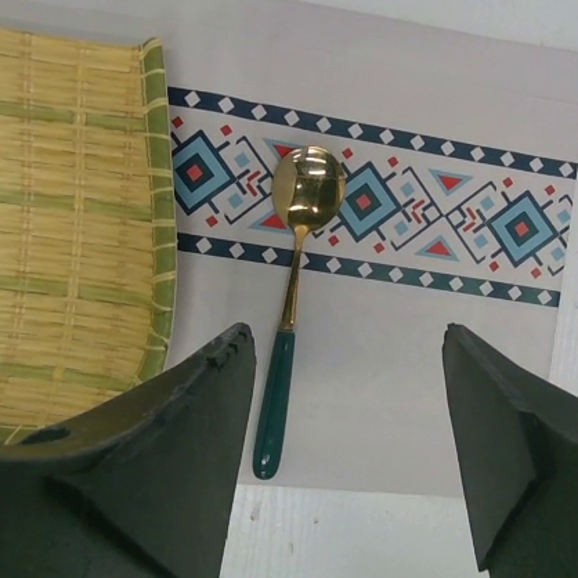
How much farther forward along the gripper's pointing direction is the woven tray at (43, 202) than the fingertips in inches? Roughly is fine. 5 in
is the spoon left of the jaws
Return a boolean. True
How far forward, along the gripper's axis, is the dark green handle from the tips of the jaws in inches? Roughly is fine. 2 in
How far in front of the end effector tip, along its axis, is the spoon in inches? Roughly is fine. 5 in
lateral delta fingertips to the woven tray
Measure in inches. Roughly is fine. 6 in to the left
